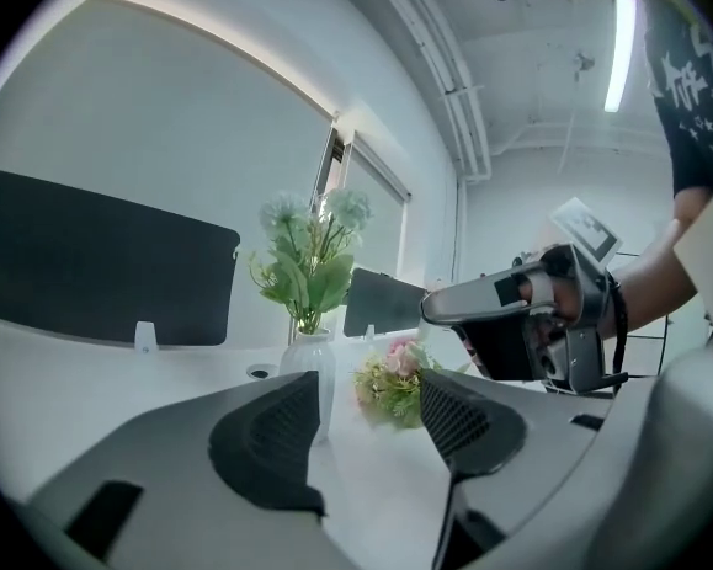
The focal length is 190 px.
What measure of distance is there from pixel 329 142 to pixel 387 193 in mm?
502

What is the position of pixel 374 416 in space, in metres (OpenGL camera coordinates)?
(0.024, -0.188, -0.232)

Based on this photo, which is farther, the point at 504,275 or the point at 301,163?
the point at 301,163

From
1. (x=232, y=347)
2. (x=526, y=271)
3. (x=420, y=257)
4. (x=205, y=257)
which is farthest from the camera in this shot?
(x=420, y=257)

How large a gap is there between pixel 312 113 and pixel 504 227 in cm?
245.0

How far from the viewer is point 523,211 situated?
175.5 cm

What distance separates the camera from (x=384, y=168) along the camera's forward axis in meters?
1.054

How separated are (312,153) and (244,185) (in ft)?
1.057

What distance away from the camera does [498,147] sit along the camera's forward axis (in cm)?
166.8

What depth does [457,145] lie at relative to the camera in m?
1.640

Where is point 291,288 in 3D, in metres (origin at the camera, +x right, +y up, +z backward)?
(-0.060, -0.003, -0.167)

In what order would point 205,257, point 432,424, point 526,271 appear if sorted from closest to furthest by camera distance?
point 432,424
point 526,271
point 205,257

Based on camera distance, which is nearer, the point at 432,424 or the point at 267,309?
the point at 432,424

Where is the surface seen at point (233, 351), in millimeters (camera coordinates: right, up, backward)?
(-276, -149, -365)

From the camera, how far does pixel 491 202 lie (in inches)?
79.41

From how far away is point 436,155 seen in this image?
1.394 meters

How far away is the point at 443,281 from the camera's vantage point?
744mm

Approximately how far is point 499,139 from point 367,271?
2860mm

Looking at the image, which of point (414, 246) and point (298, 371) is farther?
point (414, 246)

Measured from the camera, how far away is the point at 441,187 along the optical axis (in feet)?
4.912

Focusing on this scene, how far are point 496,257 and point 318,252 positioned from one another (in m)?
2.541

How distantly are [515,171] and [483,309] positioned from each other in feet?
10.264

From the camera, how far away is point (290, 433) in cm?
6.6
